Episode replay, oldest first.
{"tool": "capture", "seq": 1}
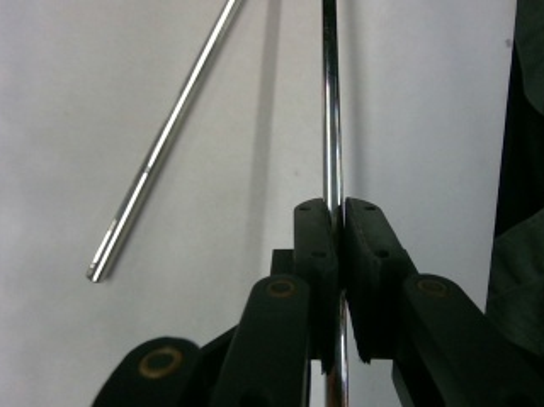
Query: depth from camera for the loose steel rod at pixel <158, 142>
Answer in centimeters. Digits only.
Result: 16.2
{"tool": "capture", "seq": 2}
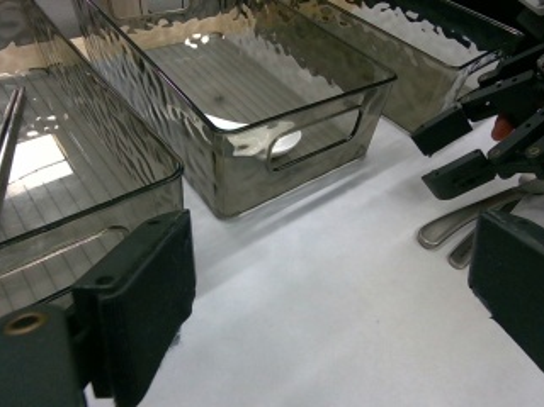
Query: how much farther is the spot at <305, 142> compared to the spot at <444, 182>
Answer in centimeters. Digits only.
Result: 9.0
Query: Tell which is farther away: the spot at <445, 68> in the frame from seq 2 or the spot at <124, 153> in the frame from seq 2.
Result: spot at <445, 68> in the frame from seq 2
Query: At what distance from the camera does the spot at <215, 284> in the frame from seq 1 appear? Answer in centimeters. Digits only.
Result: 16.2
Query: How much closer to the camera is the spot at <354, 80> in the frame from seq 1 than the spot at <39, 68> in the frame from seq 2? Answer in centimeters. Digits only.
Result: 19.4
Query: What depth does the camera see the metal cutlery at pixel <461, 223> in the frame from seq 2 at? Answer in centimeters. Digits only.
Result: 27.0
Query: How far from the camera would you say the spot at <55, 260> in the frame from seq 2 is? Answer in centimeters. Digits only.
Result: 22.1
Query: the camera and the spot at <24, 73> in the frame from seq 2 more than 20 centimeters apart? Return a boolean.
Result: true
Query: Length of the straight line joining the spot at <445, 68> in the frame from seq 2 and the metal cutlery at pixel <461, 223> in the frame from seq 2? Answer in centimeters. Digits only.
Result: 12.8
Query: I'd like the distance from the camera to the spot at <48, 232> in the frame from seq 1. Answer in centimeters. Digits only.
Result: 16.9
